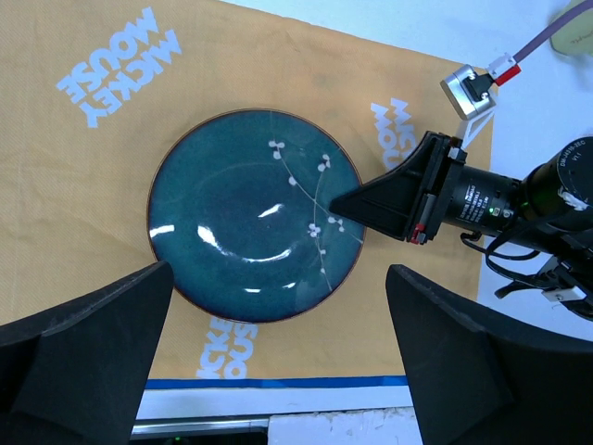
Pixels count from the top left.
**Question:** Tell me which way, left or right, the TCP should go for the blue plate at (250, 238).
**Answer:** Left

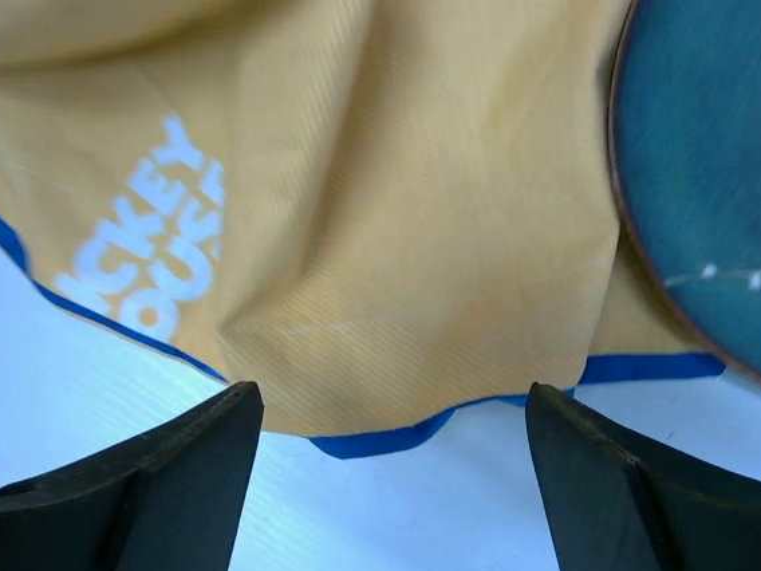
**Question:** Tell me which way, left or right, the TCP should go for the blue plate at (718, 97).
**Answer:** Right

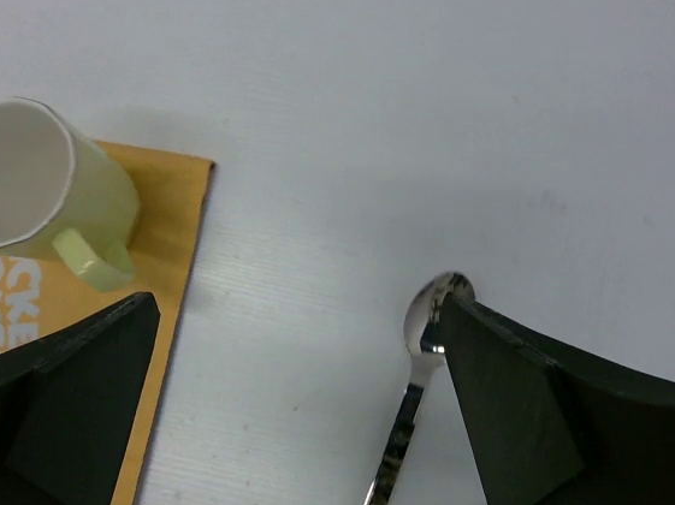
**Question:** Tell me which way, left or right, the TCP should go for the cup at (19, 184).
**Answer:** Left

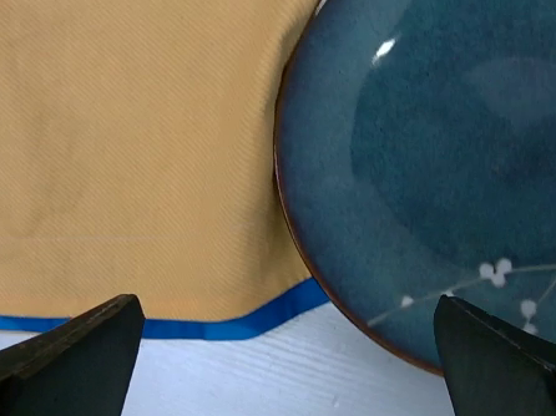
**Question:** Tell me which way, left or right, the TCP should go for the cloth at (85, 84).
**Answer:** Left

